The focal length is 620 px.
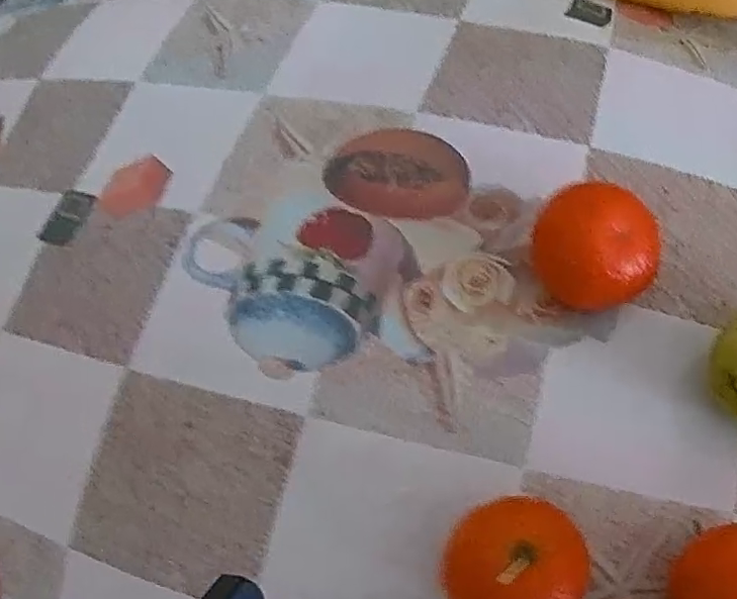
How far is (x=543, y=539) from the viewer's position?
13.4 cm

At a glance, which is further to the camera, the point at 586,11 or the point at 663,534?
the point at 586,11

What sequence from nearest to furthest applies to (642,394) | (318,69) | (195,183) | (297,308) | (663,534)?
(663,534) → (642,394) → (297,308) → (195,183) → (318,69)

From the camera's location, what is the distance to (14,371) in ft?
0.677

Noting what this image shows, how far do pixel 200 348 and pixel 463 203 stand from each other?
102 mm

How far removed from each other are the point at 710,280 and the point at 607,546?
0.327 ft

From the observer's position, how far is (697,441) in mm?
166

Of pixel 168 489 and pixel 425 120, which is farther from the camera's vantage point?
pixel 425 120

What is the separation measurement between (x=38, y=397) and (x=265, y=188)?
0.365 ft

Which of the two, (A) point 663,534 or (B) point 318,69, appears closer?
(A) point 663,534

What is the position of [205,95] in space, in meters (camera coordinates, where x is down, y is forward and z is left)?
(-0.089, 0.255, 0.074)

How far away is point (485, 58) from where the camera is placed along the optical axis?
0.812ft

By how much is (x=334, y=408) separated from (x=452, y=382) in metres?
0.037

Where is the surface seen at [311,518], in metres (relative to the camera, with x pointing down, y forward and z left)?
(0.061, 0.170, 0.018)

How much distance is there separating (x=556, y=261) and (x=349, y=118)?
0.108 metres

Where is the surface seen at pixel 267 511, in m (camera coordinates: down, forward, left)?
(0.060, 0.172, 0.031)

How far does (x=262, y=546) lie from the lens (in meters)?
0.168

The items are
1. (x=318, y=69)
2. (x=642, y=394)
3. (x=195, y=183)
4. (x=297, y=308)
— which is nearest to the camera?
(x=642, y=394)

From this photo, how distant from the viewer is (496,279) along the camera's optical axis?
19.9cm

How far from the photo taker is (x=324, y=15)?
0.272 meters

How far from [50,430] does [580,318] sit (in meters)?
0.184

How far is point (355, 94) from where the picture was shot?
24.4 cm

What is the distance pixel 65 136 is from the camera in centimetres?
25.8
